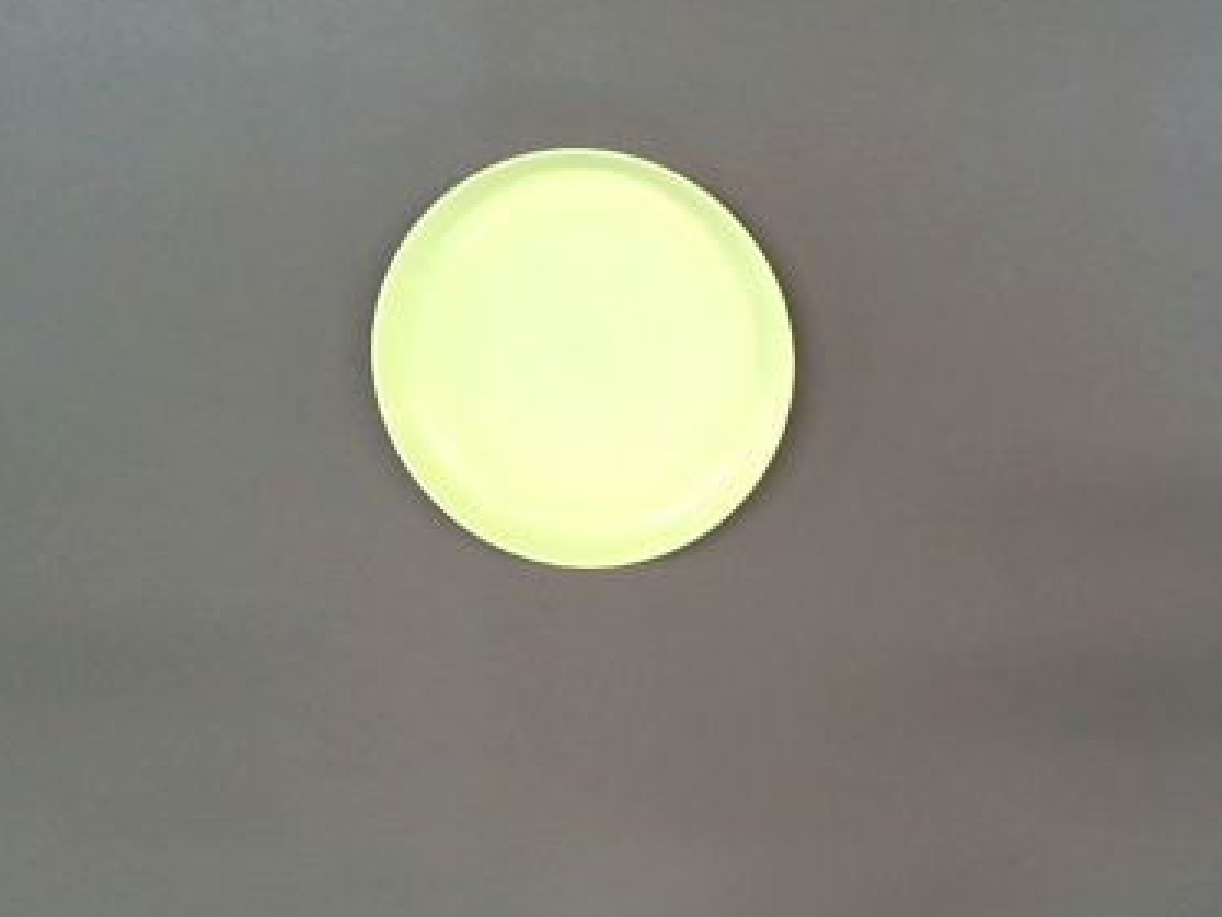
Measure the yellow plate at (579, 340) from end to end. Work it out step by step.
Physical span ≈ 18.5 cm
Endpoints: (432, 207), (732, 507)
Span in the image = √((732 − 432)² + (507 − 207)²) = 424 px
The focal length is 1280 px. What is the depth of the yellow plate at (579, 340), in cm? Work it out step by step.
Distance = focal length × physical span / span in the image = 1280 × 18.5 / 424 = 55.8 cm
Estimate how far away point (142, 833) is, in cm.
63.5
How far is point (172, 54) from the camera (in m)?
0.530
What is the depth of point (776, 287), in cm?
56.2
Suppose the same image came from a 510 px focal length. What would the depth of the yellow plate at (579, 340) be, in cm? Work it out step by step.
Distance = focal length × physical span / span in the image = 510 × 18.5 / 424 = 22.3 cm
